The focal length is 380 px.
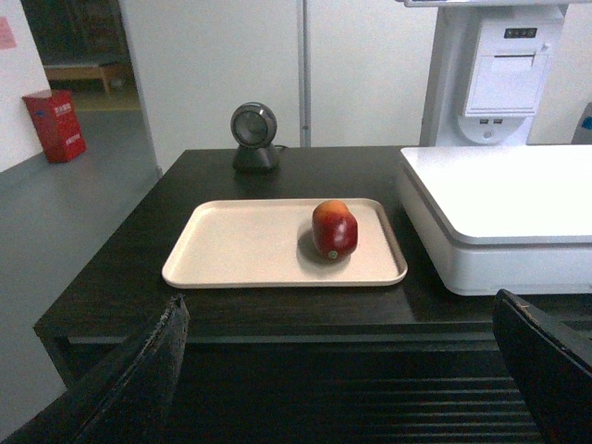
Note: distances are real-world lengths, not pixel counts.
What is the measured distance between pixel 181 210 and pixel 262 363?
0.32 metres

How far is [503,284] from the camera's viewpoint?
386 mm

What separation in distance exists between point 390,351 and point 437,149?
13.91 inches

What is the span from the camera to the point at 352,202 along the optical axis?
61.3cm

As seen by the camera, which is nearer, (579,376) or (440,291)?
(579,376)

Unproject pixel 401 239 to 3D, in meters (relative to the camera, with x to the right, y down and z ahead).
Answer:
(0.138, 0.012, 0.525)

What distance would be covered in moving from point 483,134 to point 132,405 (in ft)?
2.36

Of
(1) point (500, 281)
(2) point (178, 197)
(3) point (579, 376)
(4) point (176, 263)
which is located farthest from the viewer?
(2) point (178, 197)

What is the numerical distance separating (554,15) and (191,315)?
668 millimetres

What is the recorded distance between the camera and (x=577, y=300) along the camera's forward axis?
1.328 ft

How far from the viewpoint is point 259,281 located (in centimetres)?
43.7

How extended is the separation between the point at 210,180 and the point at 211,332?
1.330 ft

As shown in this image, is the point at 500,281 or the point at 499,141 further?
the point at 499,141

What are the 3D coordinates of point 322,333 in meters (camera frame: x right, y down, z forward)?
(0.019, 0.108, 0.392)

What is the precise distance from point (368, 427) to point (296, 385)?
115 millimetres

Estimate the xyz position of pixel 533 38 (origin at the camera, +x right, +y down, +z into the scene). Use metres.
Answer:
(0.351, -0.295, 0.566)

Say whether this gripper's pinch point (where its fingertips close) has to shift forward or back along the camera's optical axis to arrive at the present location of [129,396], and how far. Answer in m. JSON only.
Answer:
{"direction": "back", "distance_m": 0.028}

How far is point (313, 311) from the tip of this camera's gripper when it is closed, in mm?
313

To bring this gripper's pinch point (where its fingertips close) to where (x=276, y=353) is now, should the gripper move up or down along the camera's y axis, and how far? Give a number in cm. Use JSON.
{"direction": "down", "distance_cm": 11.1}

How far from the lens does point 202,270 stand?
18.56 inches

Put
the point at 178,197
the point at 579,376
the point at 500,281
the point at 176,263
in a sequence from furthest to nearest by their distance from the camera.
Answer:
1. the point at 178,197
2. the point at 176,263
3. the point at 500,281
4. the point at 579,376

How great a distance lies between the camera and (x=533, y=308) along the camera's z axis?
3.48 inches

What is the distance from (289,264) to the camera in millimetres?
479

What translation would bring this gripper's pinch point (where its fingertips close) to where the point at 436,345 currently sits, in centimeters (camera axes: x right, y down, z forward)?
(13.3, 10.1, 29.8)

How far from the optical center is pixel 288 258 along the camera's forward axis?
1.606 ft

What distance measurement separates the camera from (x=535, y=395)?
85mm

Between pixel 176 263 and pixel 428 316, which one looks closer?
pixel 428 316
